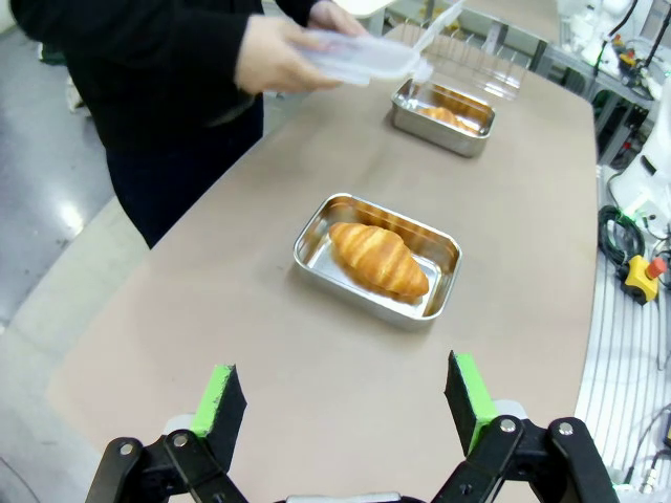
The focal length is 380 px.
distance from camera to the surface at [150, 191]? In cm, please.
58.8
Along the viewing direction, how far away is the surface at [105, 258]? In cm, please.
151.0
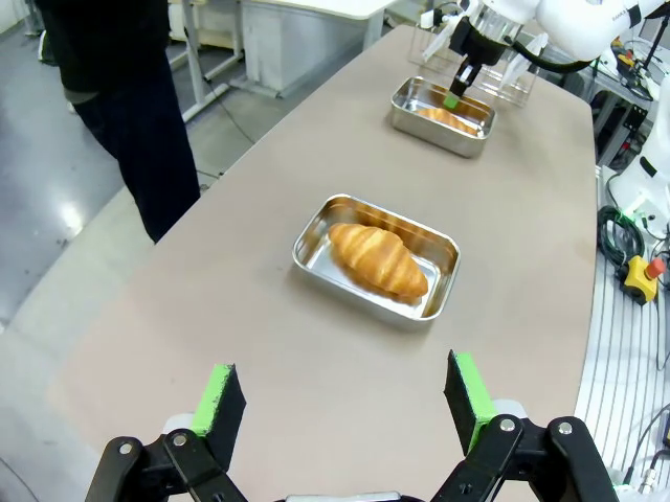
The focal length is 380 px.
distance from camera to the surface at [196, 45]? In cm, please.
168.9
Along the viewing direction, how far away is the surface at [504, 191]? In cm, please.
59.4
